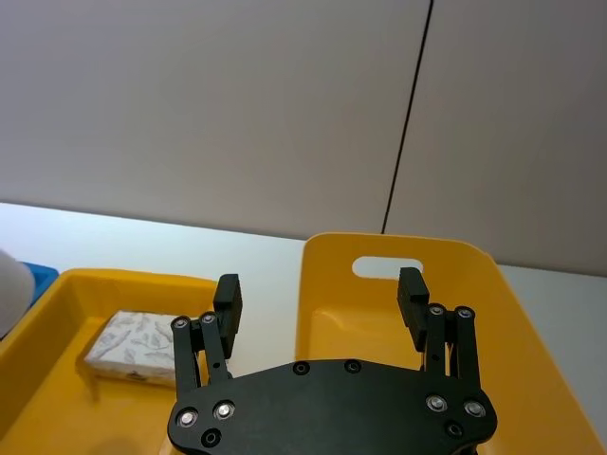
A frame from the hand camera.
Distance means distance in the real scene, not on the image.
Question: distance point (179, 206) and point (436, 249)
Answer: around 37.2 cm

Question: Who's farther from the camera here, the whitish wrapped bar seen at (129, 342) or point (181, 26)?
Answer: point (181, 26)

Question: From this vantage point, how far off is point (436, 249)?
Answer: around 41.2 cm

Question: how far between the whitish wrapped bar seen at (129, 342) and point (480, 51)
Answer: around 45.7 cm

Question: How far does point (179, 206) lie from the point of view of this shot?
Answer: around 56.3 cm

